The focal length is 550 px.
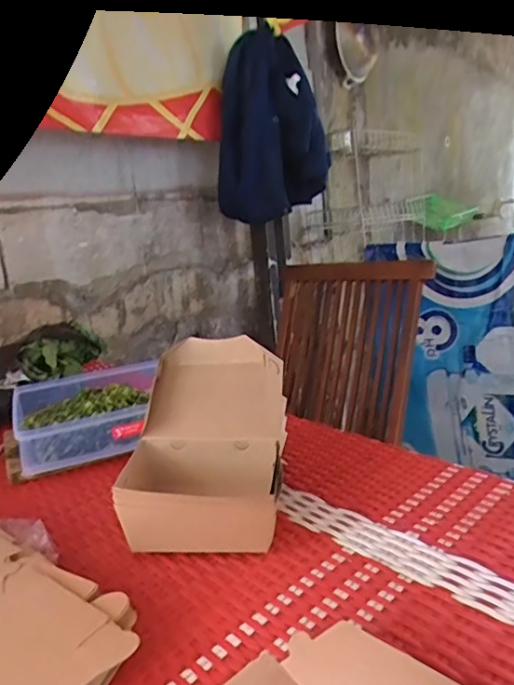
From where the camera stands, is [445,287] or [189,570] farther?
[445,287]

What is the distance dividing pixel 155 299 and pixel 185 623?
3.842ft

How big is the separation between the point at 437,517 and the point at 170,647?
26.0 cm

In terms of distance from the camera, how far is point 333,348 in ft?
4.77

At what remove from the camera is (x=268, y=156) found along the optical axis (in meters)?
1.40

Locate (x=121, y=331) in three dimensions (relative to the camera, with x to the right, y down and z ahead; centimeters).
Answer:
(-36.9, -2.9, 148.5)

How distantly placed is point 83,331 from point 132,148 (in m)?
0.62

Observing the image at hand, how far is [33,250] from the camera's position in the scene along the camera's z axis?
1.30 metres

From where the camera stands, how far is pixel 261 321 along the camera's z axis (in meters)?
1.67

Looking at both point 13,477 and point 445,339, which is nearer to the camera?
point 13,477

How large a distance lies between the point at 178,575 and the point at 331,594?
13.0cm

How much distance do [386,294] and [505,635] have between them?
1.04 m

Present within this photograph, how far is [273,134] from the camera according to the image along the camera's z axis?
139.3cm

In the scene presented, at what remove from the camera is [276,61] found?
1388 millimetres

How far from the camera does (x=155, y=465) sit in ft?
1.78

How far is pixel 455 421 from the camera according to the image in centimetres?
172.4

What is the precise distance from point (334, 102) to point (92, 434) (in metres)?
1.50

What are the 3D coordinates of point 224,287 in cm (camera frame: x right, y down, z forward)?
(-10.1, -17.4, 171.9)

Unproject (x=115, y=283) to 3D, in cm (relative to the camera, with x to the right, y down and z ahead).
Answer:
(-37.7, -15.8, 145.9)

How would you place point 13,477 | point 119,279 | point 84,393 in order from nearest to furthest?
point 13,477, point 84,393, point 119,279

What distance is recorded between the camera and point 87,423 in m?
0.67

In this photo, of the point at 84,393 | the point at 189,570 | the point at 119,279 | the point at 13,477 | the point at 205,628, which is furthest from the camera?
the point at 119,279

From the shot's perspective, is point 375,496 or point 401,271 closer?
point 375,496
